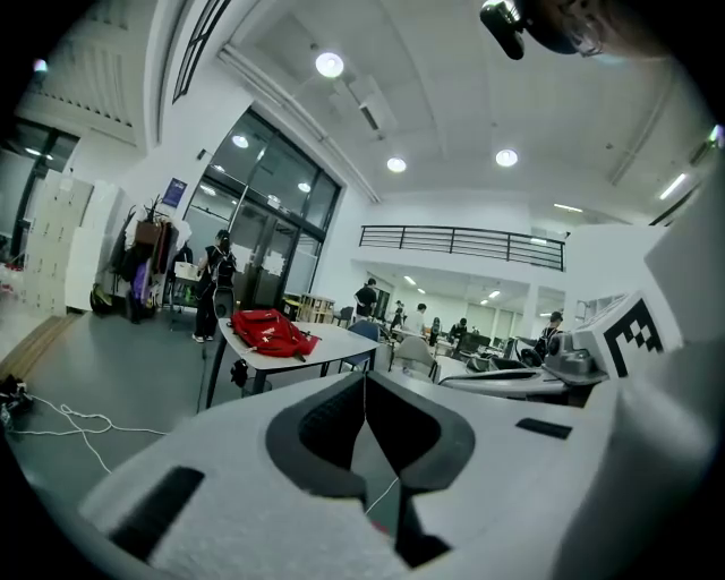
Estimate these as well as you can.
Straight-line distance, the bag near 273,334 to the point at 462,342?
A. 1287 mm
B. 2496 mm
B
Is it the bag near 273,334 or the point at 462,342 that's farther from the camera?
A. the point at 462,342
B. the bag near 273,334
A
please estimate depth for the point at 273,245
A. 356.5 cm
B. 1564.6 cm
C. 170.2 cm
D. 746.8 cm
A
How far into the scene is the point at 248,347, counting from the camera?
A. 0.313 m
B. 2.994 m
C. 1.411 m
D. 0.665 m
D
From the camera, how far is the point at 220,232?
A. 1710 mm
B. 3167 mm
A
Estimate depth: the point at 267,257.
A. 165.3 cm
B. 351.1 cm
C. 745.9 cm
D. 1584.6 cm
B
